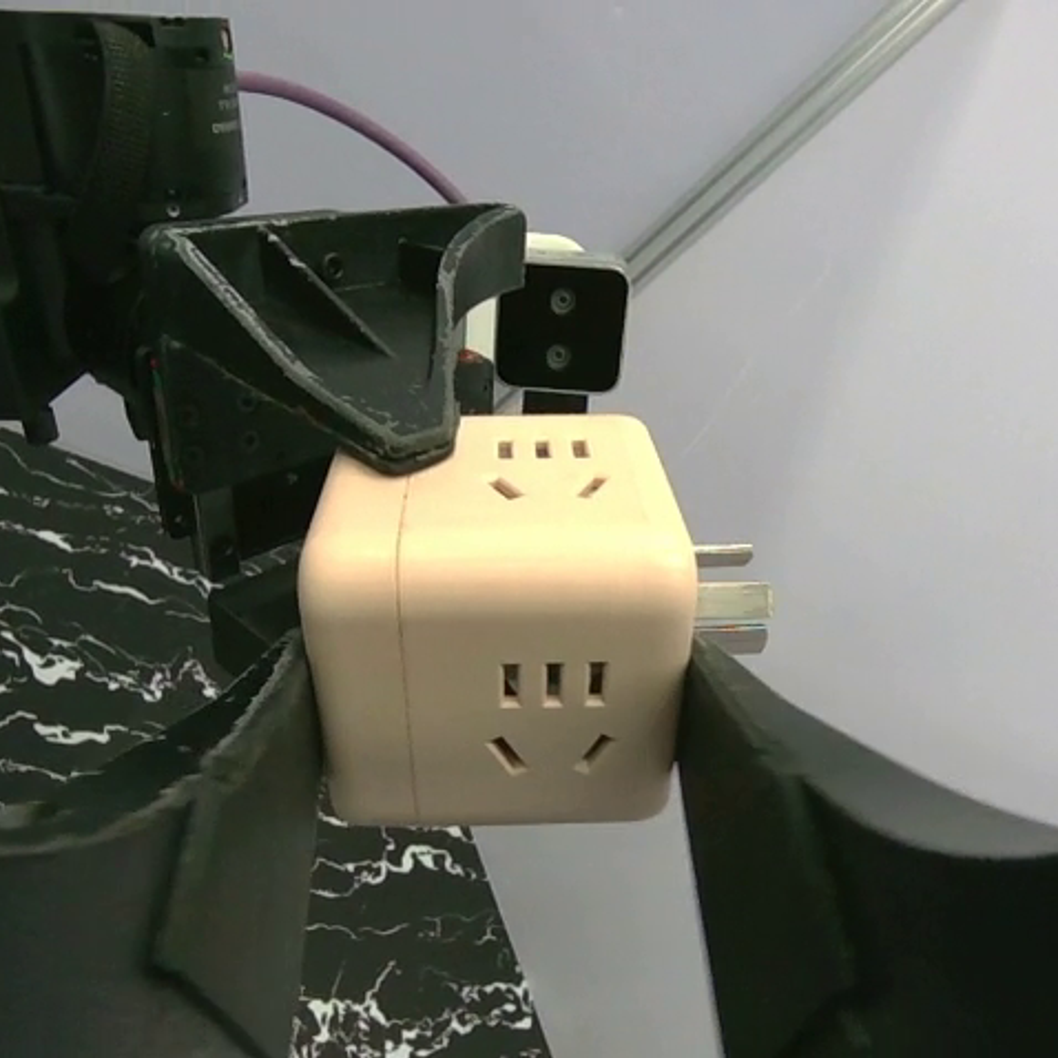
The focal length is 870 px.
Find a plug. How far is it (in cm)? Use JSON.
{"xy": [507, 603], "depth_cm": 11.8}
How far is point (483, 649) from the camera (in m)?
0.121
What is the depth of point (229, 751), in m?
0.094
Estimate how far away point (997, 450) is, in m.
0.644
